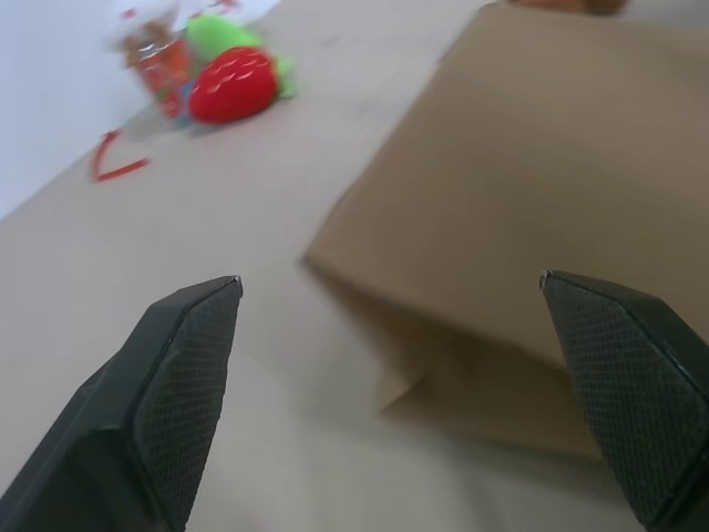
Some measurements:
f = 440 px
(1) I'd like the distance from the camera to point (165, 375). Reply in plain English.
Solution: About 6.4 cm.
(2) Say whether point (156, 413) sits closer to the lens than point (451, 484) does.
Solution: Yes.
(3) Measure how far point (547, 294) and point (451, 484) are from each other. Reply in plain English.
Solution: It comes to 8.0 cm.
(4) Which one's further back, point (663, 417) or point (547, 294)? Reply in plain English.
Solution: Point (547, 294), I'd say.
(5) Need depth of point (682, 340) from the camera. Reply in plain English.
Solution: Around 6.6 cm.
